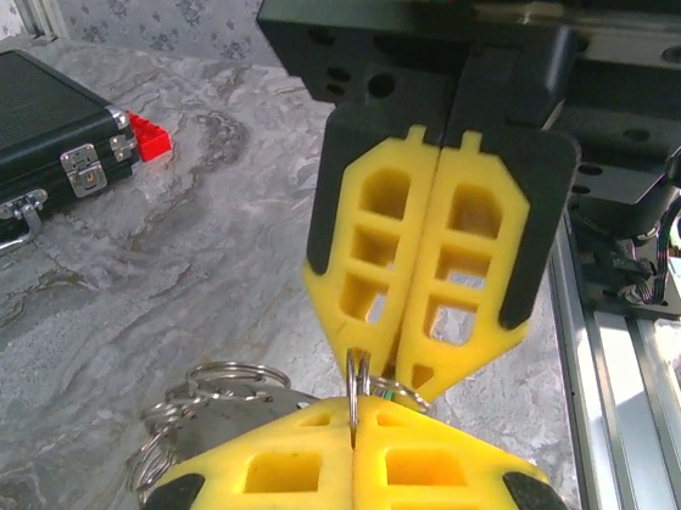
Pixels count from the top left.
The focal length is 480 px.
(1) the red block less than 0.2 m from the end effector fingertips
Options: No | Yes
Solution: No
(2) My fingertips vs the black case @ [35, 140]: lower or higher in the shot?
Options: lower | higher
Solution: lower
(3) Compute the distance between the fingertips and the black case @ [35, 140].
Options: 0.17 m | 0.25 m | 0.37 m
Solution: 0.37 m
